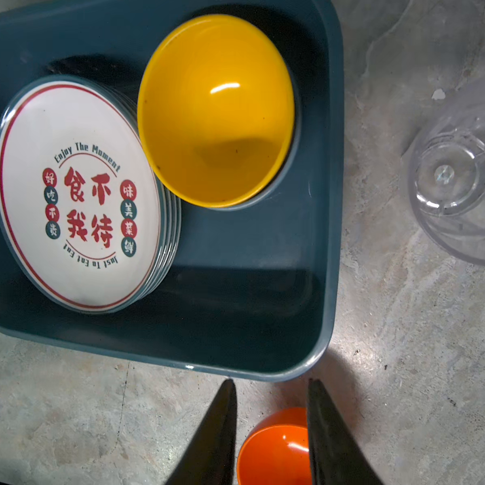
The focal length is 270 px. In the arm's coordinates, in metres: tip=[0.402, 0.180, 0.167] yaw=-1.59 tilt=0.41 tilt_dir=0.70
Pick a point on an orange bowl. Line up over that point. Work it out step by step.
Orange bowl: at (274, 462)
Spot straight below the gripper: (314, 271)
Offset right in the image ≈ -0.033 m
Offset up in the image ≈ -0.176 m
Image right, in the arm's axes = (cos(yaw), sin(yaw)) = (cos(-1.59), sin(-1.59)) = (-0.019, -1.000)
Image up, in the arm's axes = (-sin(yaw), cos(yaw)) = (1.000, -0.019)
Move = offset right · image right + offset up · image up = -0.033 · (-0.019, -1.000) + (-0.176) · (1.000, -0.019) = (-0.175, 0.036) m
Target = tip + move = (0.402, 0.180) + (-0.175, 0.036) = (0.227, 0.216) m
Distance to move = √((-0.175)² + 0.036²) = 0.179 m
Lined up already (within 0.02 m)? 0.179 ≥ 0.02, so no
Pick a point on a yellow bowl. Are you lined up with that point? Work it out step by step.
Yellow bowl: at (215, 96)
Spot straight below the gripper: (314, 271)
Offset right in the image ≈ -0.074 m
Offset up in the image ≈ 0.130 m
Image right, in the arm's axes = (cos(yaw), sin(yaw)) = (cos(-1.59), sin(-1.59)) = (-0.019, -1.000)
Image up, in the arm's axes = (-sin(yaw), cos(yaw)) = (1.000, -0.019)
Move = offset right · image right + offset up · image up = -0.074 · (-0.019, -1.000) + 0.130 · (1.000, -0.019) = (0.131, 0.072) m
Target = tip + move = (0.402, 0.180) + (0.131, 0.072) = (0.533, 0.252) m
Distance to move = √(0.131² + 0.072²) = 0.149 m
Lined up (within 0.02 m)? 0.149 ≥ 0.02, so no
